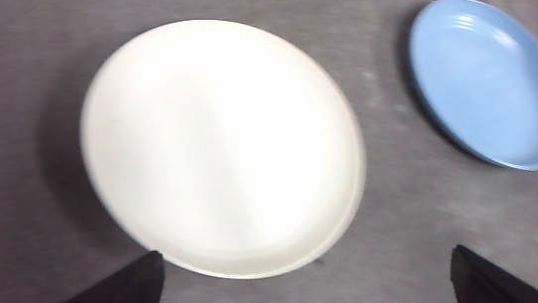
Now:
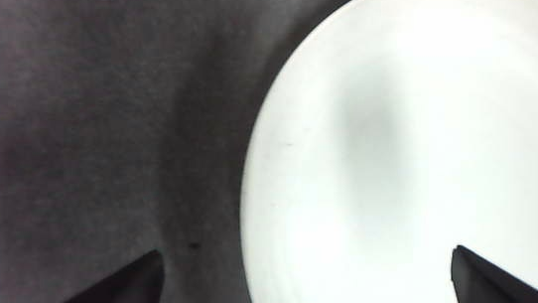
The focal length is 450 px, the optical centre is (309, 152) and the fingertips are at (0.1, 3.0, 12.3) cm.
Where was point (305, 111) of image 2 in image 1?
[124, 99]
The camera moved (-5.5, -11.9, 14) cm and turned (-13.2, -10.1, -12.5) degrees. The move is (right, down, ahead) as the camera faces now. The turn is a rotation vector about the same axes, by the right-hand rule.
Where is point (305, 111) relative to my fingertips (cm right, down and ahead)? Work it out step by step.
Match in image 1: (124, 99)
Lens distortion: small
With the camera's turn undone = (124, 99) rotated by (13.2, 10.1, 12.5) degrees = (229, -36)
Shift in y = -36 − 111 = -147 px
Pixels from centre = -36 − 152 = -188 px
Depth = (focal length × move down − pixels from centre × move ahead) / shift = (450 × (-11.9) − (-188) × 14) / (-147) = (-5355 − (-2632)) / (-147) = -2723 / (-147) = 18.5 cm
Right of the camera = (x − centre x) × depth / focal length = (305 − 309) × 18.5 / 450 = -0.2 cm
Down from the camera = (y − centre y) × depth / focal length = (111 − 152) × 18.5 / 450 = -1.7 cm
Offset = (right, down, depth) − fingertips = (-0.2, -1.7, 18.5) − (0.1, 3.0, 12.3) = (-0.3, -4.7, 6.2) cm
If I closed now, would that point be between the fingertips? no
